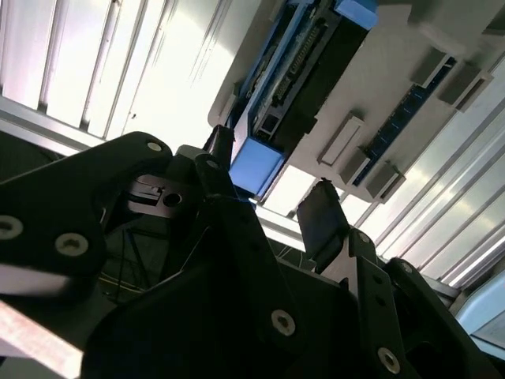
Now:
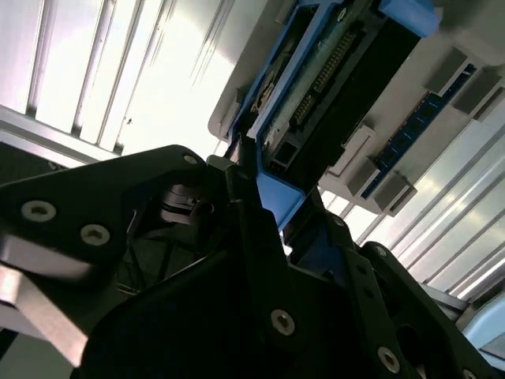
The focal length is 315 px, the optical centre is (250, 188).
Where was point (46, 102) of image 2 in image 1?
[56, 99]
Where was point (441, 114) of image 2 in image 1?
[426, 105]
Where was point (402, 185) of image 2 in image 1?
[391, 174]
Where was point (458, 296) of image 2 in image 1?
[450, 284]
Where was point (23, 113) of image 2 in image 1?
[34, 109]
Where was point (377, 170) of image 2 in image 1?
[367, 159]
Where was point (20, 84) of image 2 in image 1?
[32, 82]
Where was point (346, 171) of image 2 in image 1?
[338, 161]
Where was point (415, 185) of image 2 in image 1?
[405, 174]
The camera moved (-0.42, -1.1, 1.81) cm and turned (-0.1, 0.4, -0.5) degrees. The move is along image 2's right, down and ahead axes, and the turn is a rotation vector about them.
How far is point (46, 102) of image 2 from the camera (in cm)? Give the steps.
Same point in image 1: (56, 99)
Lens distortion: small
Without the rotation = (56, 99) rotated by (0.1, -0.4, 0.5) degrees = (54, 96)
Shift in x = 54 − 46 = 8 px, too small to triangulate
Depth by eye ≈ 27.5 cm
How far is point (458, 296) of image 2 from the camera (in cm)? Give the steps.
Same point in image 1: (450, 284)
Lens distortion: small
Without the rotation = (450, 284) rotated by (0.1, -0.4, 0.5) degrees = (446, 285)
Shift in x = 446 − 458 = -12 px
Pixels from centre = 446 − 250 = 196 px
Depth = (focal length × move right − pixels from centre × move ahead) ÷ shift = (315 × (-0.42) − 196 × 1.81) ÷ (-12) = (-132.3 − 354.76) ÷ (-12) = -487.06 ÷ (-12) = 40.6 cm
